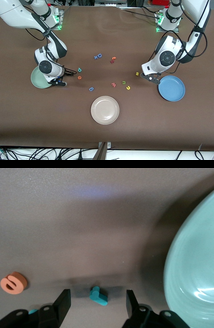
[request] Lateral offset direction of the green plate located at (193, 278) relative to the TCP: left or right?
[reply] right
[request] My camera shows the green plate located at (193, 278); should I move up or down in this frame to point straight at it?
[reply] up
